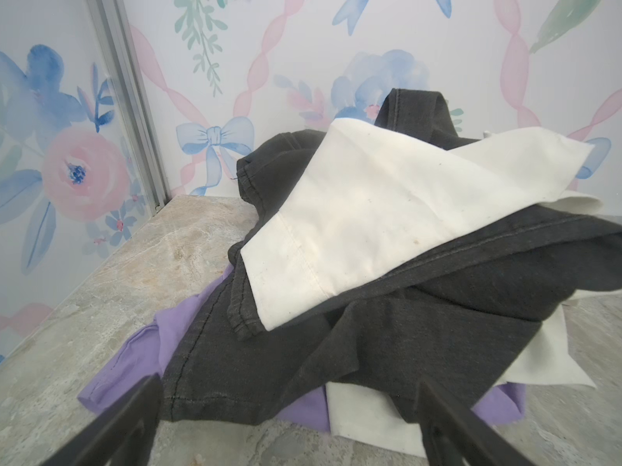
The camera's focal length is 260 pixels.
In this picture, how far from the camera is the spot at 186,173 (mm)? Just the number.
489

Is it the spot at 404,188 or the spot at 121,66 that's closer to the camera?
spot at 404,188

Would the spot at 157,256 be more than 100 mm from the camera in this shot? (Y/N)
Y

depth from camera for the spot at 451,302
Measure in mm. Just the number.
185

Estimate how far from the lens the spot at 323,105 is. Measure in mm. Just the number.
431

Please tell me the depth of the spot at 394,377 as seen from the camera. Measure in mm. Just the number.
175

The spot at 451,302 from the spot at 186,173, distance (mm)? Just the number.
478

